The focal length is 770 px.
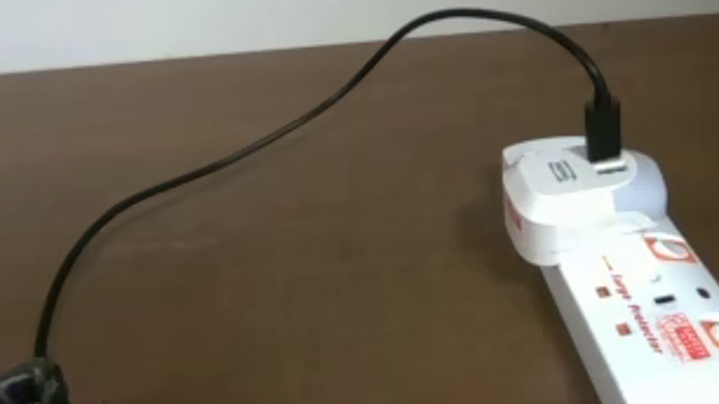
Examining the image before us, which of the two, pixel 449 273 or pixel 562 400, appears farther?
pixel 449 273

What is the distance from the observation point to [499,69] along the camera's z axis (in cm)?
55.5

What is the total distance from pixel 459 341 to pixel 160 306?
0.479 ft

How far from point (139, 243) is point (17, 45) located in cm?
28.6

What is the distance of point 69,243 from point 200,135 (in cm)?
11.9

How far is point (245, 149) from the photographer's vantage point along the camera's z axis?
50.0 centimetres

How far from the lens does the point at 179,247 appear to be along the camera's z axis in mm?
420

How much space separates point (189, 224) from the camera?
43.8cm

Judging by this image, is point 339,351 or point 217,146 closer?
point 339,351

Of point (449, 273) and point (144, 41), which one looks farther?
point (144, 41)

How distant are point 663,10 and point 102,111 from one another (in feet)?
1.464

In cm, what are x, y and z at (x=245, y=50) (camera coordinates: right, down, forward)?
(-9.1, -12.4, 62.4)

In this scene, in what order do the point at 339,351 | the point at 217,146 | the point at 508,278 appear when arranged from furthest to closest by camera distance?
the point at 217,146, the point at 508,278, the point at 339,351

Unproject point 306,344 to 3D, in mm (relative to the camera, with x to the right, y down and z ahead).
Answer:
(-22, 62, 351)

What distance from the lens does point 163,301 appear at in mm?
386

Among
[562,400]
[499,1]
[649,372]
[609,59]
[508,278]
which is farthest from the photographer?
[499,1]

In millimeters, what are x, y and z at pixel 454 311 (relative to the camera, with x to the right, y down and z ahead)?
(45, 50, 355)

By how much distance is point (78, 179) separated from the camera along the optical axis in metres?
0.490

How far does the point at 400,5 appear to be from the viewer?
600 millimetres

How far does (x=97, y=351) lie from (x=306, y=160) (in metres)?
0.168

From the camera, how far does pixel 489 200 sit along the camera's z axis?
0.422 metres

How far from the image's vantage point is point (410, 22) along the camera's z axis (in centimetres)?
60.7

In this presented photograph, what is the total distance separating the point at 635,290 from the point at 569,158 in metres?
0.065
